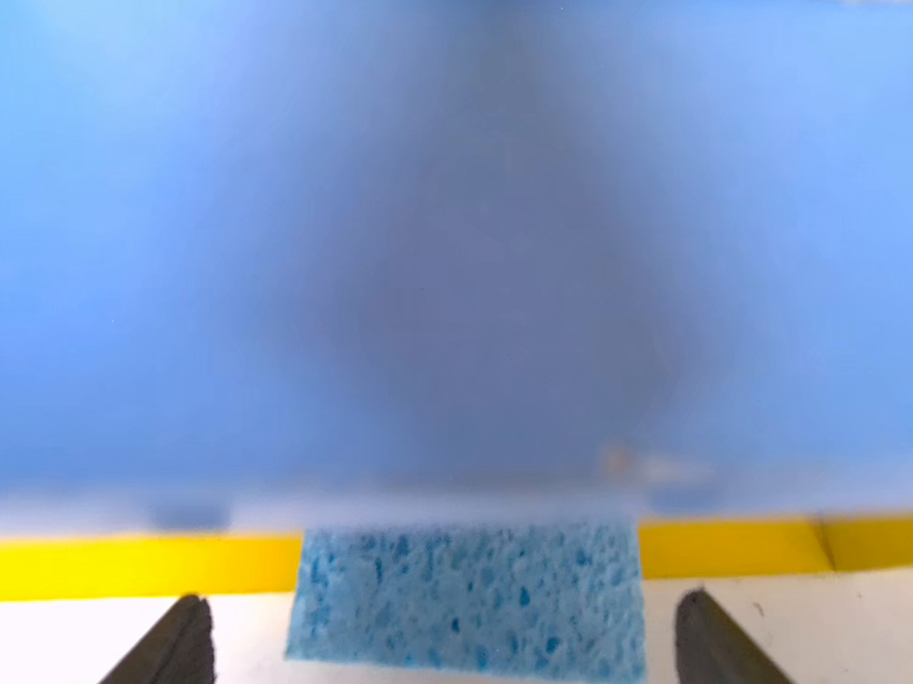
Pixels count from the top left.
Operator: left/right distance from the fingertips to the light-blue sponge @ x=468, y=624
Give it in m.
Robot: 0.005 metres to the right
Operator: How far does the arm still need to advance before the fingertips are even with the light-blue sponge @ x=468, y=624 (m)?
Robot: approx. 0.023 metres
